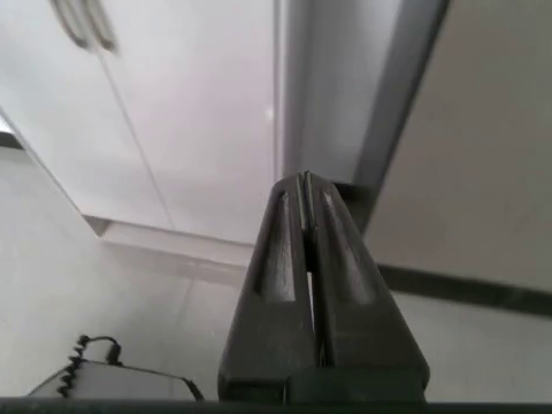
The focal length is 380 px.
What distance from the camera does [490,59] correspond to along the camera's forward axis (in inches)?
21.27

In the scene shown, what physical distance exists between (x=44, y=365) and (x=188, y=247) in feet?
1.49

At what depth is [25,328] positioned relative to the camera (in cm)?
97.8

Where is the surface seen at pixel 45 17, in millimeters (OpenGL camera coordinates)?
(-367, 301, -598)

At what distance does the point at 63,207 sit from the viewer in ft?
3.66

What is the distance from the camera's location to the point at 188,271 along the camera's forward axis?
1.05m

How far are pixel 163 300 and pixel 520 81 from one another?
36.38 inches

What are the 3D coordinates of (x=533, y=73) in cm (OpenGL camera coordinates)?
(37.6, 19.6, -55.1)

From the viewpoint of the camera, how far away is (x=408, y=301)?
3.446ft

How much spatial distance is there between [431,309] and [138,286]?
808mm

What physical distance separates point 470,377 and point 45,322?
44.03 inches

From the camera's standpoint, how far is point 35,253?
1056mm

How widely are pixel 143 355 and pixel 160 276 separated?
0.675ft

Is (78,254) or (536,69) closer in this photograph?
(536,69)

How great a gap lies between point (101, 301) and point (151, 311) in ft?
0.45

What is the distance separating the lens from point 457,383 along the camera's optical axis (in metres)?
0.98

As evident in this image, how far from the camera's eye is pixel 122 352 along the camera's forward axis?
965 millimetres

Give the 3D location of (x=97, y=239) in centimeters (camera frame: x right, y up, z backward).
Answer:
(-51.1, -9.3, -108.0)

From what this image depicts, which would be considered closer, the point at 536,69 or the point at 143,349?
the point at 536,69

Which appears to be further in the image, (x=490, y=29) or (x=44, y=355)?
(x=44, y=355)

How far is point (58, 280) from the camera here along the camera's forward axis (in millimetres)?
1031
